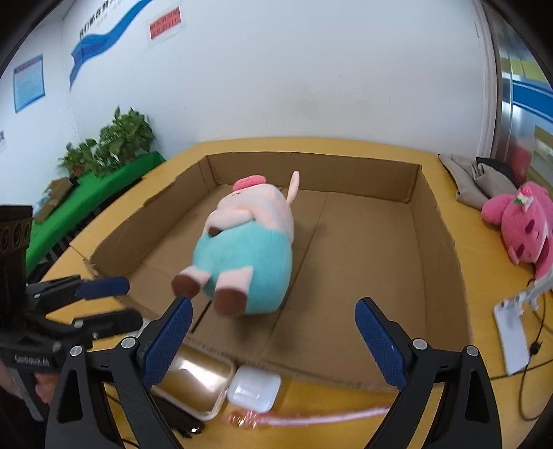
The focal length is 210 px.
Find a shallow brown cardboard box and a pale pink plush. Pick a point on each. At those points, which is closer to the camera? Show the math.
Shallow brown cardboard box: at (371, 232), depth ≈ 30.6 cm
Pale pink plush: at (254, 180), depth ≈ 25.5 cm
Comparison: 25.5 < 30.6
Closer: pale pink plush
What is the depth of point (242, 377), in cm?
16.1
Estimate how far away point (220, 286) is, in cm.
15.4
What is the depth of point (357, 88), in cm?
58.2
